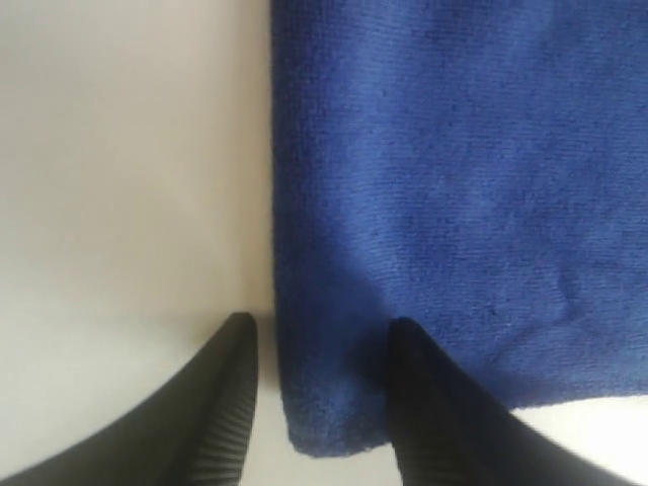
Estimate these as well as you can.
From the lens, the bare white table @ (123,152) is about one hundred seventeen millimetres away.
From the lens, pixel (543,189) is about one hundred forty millimetres away.
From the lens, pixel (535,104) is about one hundred thirty-three millimetres away.
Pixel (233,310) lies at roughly one hundred thirty-two millimetres from the camera.
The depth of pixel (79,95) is one hundred twelve millimetres.
